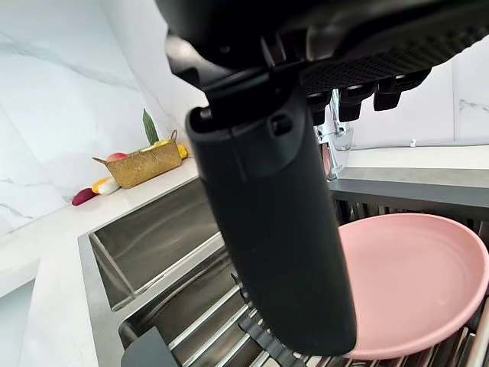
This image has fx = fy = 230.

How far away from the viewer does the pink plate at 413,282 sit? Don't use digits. ten inches
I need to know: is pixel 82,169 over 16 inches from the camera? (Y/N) Y
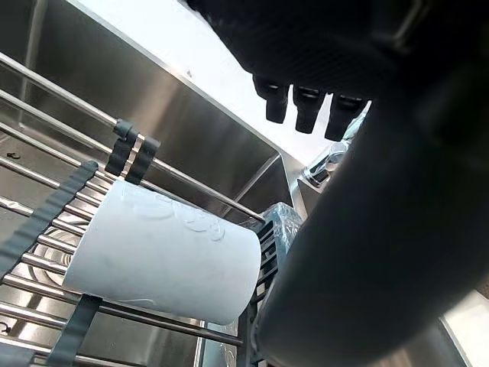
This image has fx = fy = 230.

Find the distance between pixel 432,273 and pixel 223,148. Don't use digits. seventeen inches
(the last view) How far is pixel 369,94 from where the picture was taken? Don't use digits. two inches
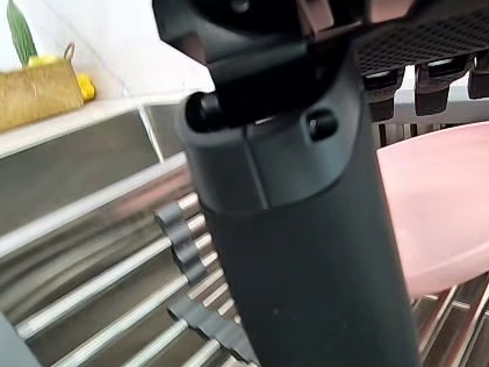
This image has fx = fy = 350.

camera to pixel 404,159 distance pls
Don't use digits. eleven inches
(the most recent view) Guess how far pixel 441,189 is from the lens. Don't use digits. ten inches
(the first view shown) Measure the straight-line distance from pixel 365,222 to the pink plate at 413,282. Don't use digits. four inches
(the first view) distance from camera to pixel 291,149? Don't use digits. two inches
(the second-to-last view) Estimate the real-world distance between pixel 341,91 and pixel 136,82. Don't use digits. sixteen inches
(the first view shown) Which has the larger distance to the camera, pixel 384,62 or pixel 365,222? pixel 365,222
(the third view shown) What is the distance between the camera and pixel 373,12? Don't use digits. two inches
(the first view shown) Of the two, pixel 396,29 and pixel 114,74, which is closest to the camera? pixel 396,29
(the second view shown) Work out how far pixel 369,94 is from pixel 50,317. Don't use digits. five inches
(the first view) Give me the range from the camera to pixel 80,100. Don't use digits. forty inches
